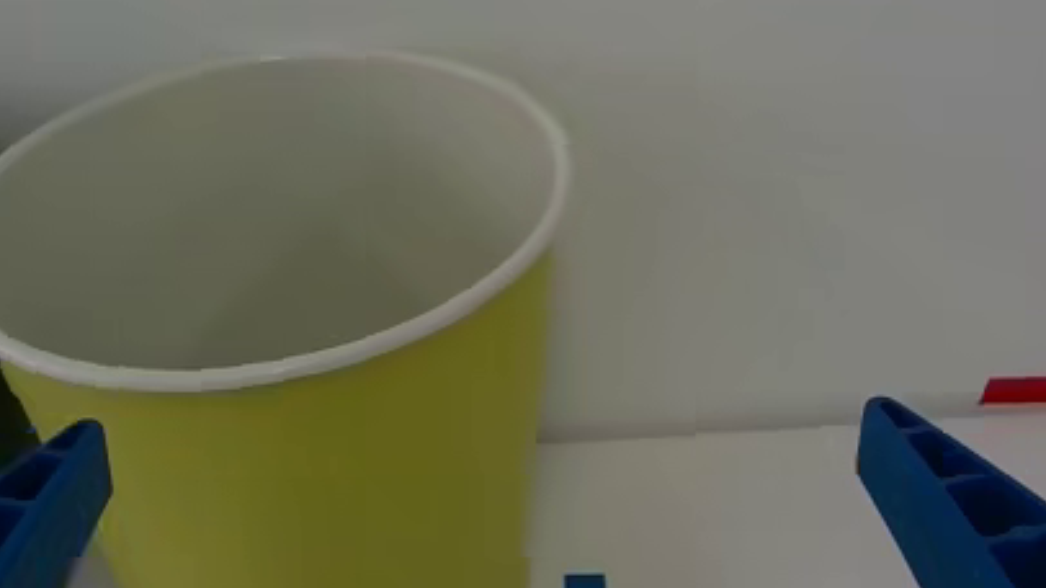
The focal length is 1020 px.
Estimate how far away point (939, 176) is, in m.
0.470
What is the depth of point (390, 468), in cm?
29.7
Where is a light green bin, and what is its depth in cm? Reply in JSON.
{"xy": [300, 429], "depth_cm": 27.4}
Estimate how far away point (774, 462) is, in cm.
52.3
